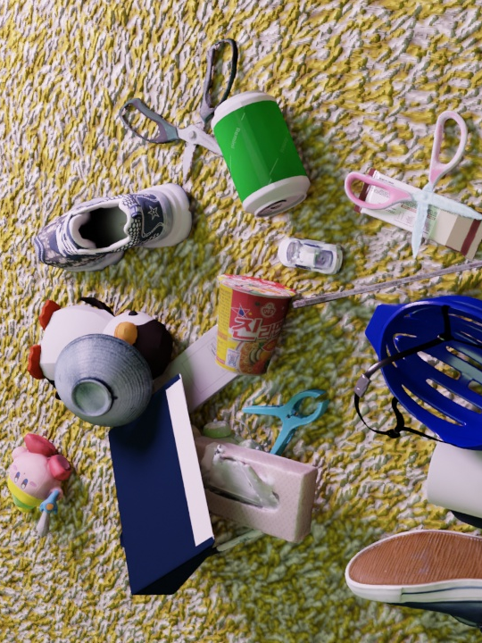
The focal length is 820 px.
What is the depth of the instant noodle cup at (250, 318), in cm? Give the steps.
Edges: (254, 277), (254, 374)
True size across the view ≈ 12.3 cm
Size in the image = 374 − 277 = 97 px
Depth = focal length × true size / size in the image = 820 × 12.3 / 97 = 104.0 cm
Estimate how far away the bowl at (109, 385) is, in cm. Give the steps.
Edges: (54, 380), (153, 380)
True size across the view ≈ 12.9 cm
Size in the image = 153 − 54 = 99 px
Depth = focal length × true size / size in the image = 820 × 12.9 / 99 = 106.8 cm
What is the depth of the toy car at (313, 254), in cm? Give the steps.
Edges: (277, 249), (342, 261)
True size across the view ≈ 8.2 cm
Size in the image = √((342 − 277)² + (261 − 249)²) = 66 px
Depth = focal length × true size / size in the image = 820 × 8.2 / 66 = 101.9 cm
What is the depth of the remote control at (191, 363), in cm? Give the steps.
Edges: (154, 387), (216, 336)
True size across the view ≈ 11.1 cm
Size in the image = √((216 − 154)² + (387 − 336)²) = 80 px
Depth = focal length × true size / size in the image = 820 × 11.1 / 80 = 113.8 cm
